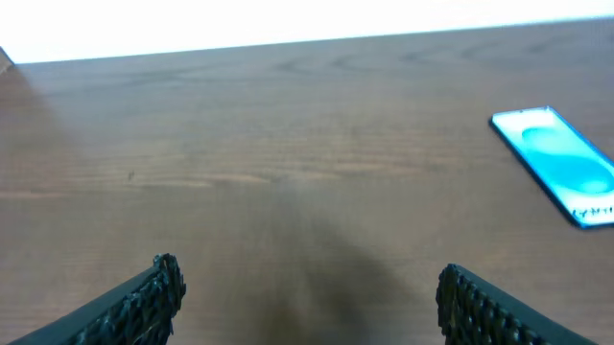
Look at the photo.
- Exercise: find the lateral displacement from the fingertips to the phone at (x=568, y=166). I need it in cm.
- 24.8 cm right
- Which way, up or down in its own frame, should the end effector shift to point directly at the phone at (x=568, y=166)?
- down
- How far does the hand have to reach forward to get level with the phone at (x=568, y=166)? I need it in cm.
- ~19.8 cm
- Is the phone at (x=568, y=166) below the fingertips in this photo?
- no
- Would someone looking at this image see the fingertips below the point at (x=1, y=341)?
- no
